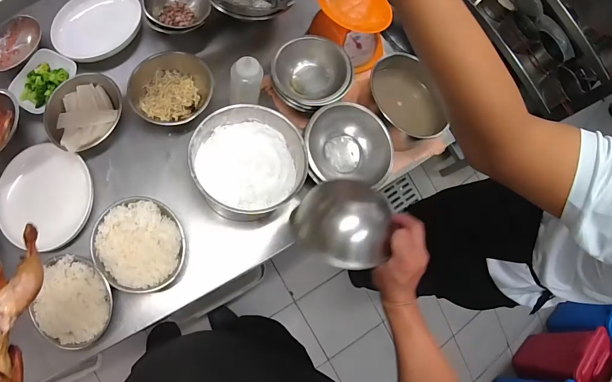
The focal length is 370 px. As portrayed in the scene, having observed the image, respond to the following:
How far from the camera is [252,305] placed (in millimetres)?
1556

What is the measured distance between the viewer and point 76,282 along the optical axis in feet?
1.786

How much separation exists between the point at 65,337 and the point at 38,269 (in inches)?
13.60

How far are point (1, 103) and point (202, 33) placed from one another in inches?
19.72

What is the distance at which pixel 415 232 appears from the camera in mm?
520

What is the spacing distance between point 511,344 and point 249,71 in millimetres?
2118

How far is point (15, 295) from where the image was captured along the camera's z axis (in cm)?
25.4

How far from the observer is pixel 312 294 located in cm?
156.9

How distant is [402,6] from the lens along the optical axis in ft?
0.946

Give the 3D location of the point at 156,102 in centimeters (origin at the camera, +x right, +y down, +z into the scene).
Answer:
(-30.1, -19.2, 71.5)

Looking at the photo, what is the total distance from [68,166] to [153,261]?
26.4 centimetres

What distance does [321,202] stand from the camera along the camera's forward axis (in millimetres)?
545

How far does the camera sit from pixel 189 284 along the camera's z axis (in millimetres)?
701

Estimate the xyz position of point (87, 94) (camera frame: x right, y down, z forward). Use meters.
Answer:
(-0.440, -0.215, 0.658)

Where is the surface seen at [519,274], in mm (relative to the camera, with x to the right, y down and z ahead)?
(415, 138, 608)

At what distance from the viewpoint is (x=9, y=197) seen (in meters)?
0.573

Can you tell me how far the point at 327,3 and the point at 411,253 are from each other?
53.1 centimetres
